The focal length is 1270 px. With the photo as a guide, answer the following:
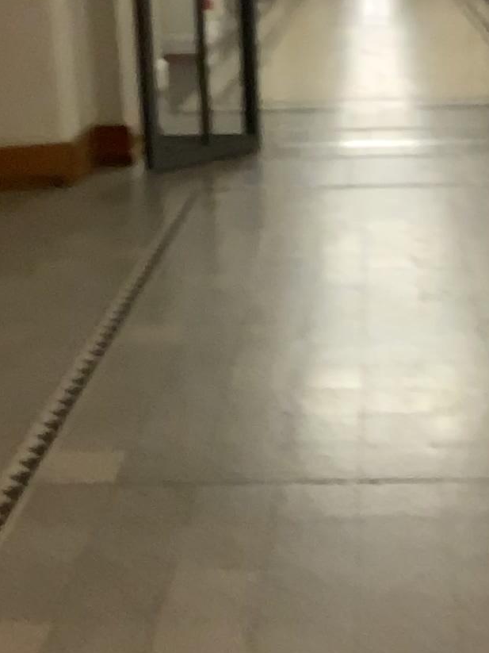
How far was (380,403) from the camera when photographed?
3610mm

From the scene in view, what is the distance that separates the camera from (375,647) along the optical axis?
2477 mm

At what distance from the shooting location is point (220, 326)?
431 centimetres

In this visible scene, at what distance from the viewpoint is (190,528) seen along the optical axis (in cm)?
297

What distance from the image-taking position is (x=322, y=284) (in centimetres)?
466

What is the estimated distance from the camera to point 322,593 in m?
2.67
